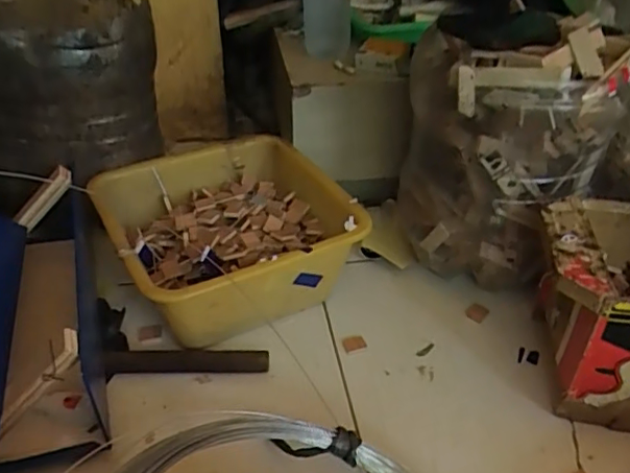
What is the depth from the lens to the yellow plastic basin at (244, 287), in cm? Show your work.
Edges: (134, 284), (356, 200)
Real size parallel to the image plane ≈ 30.3 cm
Size in pixels = √((356 - 134)² + (284 - 200)²) = 237 px
Focal length ≈ 590 px
Depth = focal length · real size / size in pixels = 590 · 30.3 / 237 = 75.4 cm
